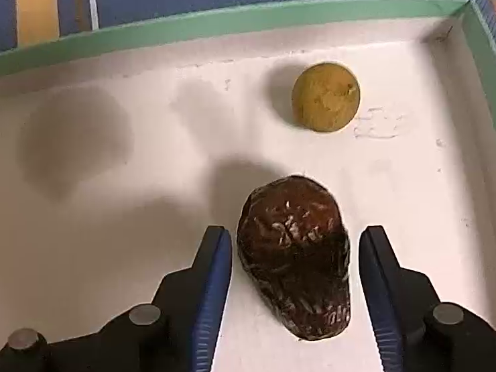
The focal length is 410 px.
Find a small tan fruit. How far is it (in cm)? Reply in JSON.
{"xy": [325, 98], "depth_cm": 14.4}
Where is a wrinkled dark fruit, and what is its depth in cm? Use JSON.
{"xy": [297, 265], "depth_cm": 12.0}
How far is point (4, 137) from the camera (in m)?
0.159
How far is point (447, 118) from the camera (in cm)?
16.6
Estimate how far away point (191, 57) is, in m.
0.168
